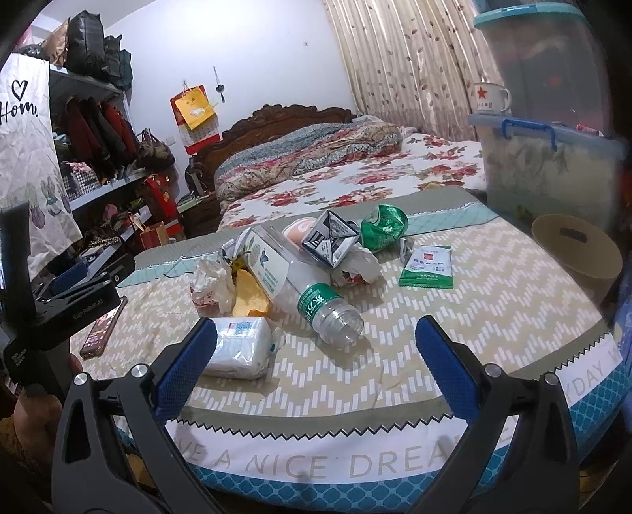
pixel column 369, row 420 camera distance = 15.3 cm
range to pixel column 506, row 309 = 19.8 cm
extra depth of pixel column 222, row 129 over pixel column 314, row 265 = 182.8 cm
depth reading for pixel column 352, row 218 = 51.9 cm
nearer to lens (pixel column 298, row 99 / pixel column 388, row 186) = pixel column 388, row 186
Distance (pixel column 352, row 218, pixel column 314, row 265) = 29.3 cm
